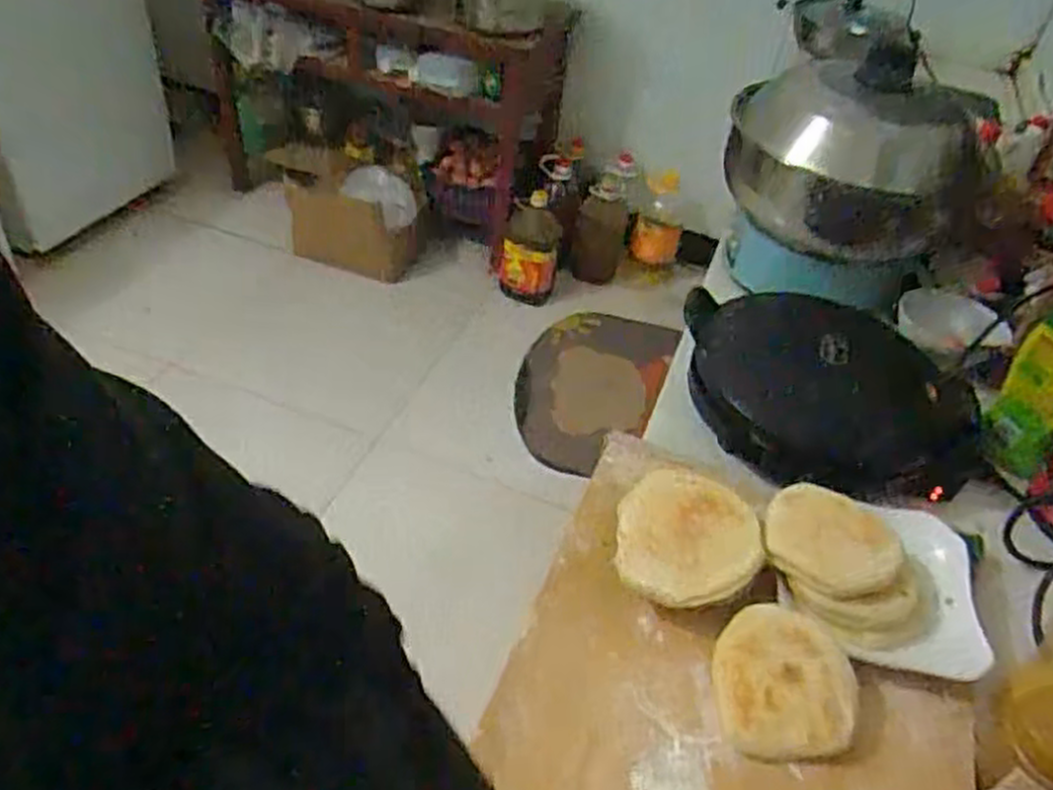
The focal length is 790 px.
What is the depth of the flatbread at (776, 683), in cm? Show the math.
Opposite edges: (780, 604), (780, 762)
Physical size ≈ 12.4 cm
Size in pixels = 762 − 604 = 158 px
Depth = focal length × physical size ÷ size in pixels = 790 × 12.4 ÷ 158 = 62.0 cm
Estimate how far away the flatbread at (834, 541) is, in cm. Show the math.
Opposite edges: (765, 512), (900, 571)
Physical size ≈ 13.2 cm
Size in pixels = √((900 − 765)² + (571 − 512)²) = 147 px
Depth = focal length × physical size ÷ size in pixels = 790 × 13.2 ÷ 147 = 70.9 cm
